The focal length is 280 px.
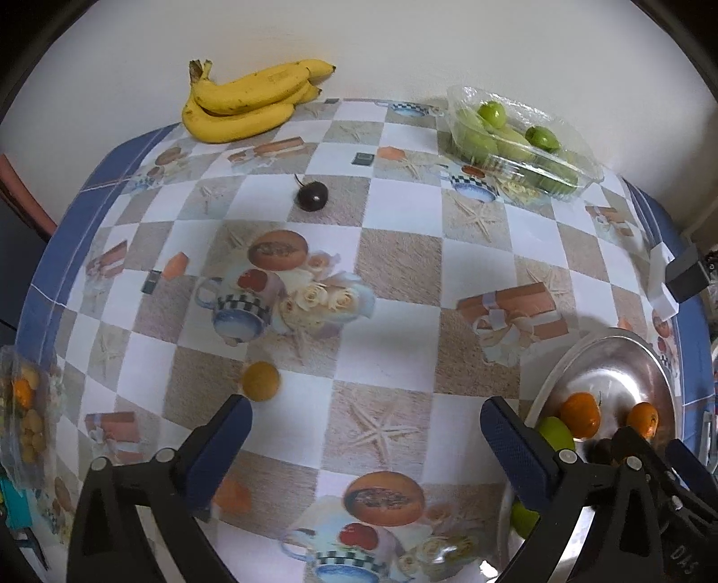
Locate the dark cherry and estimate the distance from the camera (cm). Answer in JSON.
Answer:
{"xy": [312, 196], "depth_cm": 21.4}

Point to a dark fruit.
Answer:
[599,448]

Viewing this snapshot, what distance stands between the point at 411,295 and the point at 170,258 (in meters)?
0.226

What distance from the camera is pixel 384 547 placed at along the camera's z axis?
135mm

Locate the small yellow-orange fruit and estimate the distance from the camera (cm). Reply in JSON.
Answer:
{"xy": [260, 380], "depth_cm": 17.3}

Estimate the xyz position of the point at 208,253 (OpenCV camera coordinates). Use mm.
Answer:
(-140, -56, 216)

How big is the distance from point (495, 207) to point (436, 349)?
0.514 feet

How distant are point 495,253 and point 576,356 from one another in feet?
0.358

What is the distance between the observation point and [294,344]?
18.8 centimetres

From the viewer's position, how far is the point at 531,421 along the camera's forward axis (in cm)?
13.5

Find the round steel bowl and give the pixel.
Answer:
(628,354)

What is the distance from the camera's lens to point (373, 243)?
215 millimetres

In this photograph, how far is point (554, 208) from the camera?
23.7cm

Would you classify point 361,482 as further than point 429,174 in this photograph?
No

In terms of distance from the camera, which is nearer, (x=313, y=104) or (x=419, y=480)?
(x=419, y=480)

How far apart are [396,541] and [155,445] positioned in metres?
0.196

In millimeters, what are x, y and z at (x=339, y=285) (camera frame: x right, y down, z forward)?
(-18, -22, 203)

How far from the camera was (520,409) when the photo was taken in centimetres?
16.9

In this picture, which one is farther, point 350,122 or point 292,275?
point 350,122

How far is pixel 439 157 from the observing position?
25.9cm

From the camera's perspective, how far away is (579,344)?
0.499 ft
